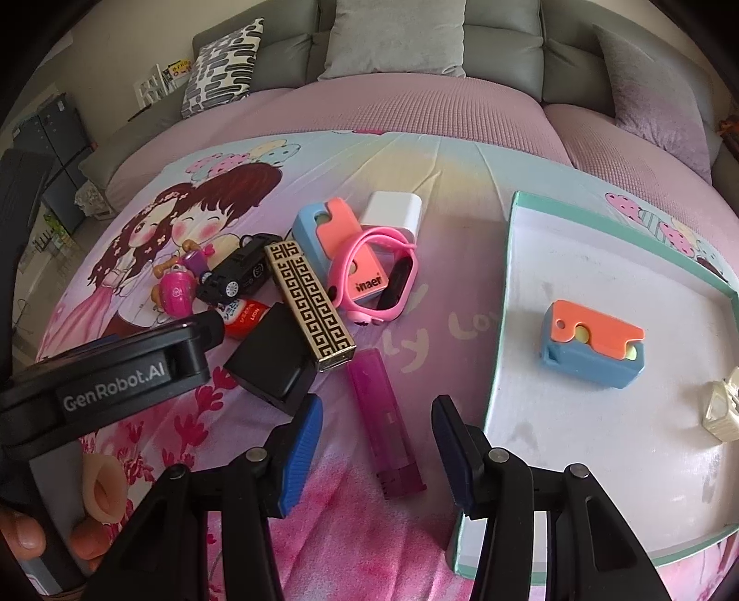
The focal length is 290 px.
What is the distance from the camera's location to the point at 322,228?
163 millimetres

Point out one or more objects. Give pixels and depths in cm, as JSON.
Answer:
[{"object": "magenta lighter", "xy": [386, 426], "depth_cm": 13.3}]

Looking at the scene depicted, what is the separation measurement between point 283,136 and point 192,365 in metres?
0.42

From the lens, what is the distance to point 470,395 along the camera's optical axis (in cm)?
14.3

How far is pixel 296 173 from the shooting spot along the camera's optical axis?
0.27 m

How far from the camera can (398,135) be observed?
30.0 centimetres

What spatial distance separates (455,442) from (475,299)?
0.11 metres

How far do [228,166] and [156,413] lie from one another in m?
0.33

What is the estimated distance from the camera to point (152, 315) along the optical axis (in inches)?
7.91

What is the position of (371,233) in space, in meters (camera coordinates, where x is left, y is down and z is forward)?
(0.002, -0.053, 0.154)

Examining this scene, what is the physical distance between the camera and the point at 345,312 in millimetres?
151

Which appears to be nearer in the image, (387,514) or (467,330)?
(387,514)

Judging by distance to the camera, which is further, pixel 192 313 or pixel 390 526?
pixel 192 313

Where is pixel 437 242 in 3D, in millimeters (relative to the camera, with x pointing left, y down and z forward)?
(-46, -61, 197)

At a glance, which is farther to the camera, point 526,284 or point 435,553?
point 526,284

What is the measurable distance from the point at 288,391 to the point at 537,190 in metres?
0.27

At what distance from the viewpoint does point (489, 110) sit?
0.35m

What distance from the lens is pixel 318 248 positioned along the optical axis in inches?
6.30
